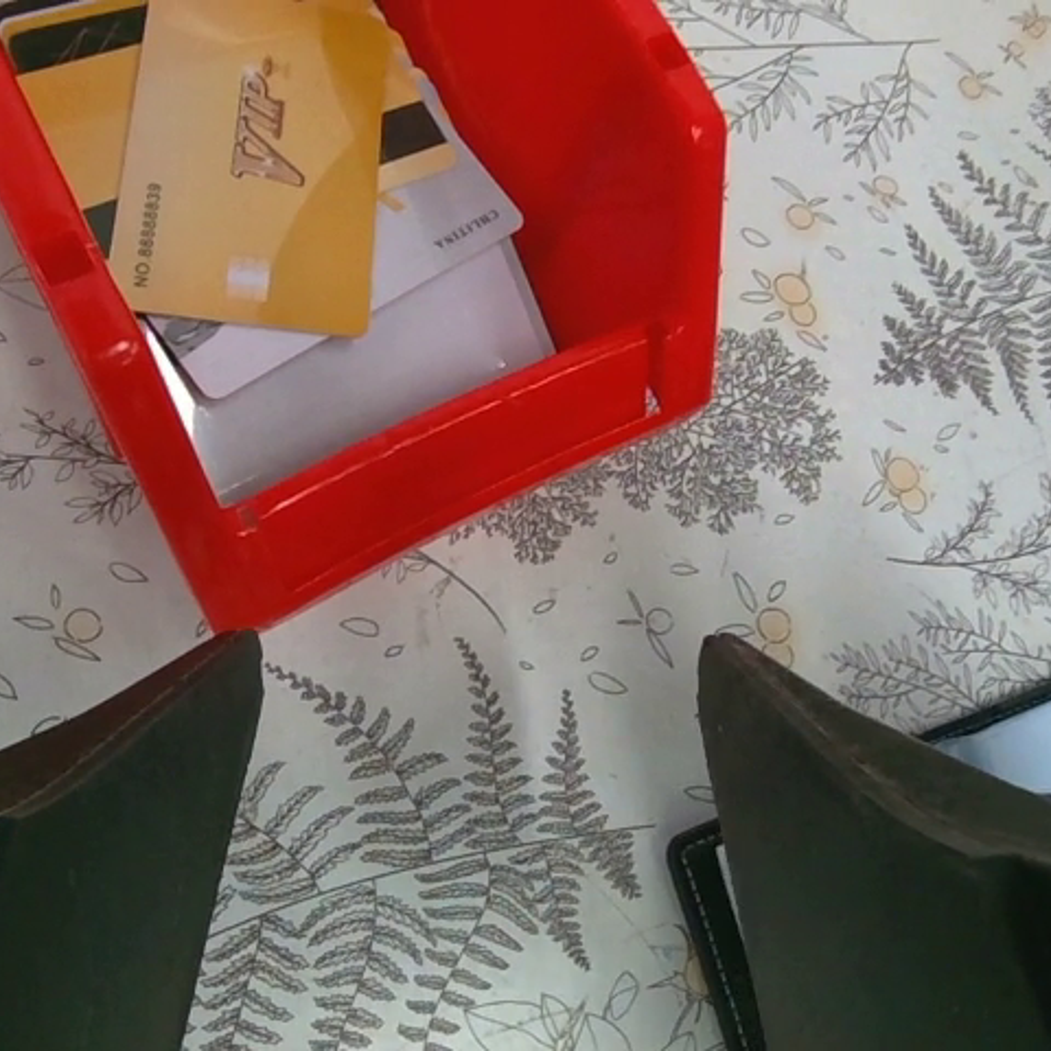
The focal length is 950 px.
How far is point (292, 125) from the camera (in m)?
0.211
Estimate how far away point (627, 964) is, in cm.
21.0
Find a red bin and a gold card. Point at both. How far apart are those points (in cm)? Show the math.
Red bin: at (570, 86), depth ≈ 19.1 cm
Gold card: at (241, 246), depth ≈ 20.0 cm
Gap in the image plane ≈ 7.5 cm
Depth gap = 20.0 − 19.1 = 0.9 cm
Straight-line distance = √(gap in the image plane² + depth gap²) = √(7.5² + 0.9²) = 7.6 cm
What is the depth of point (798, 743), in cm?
10.2
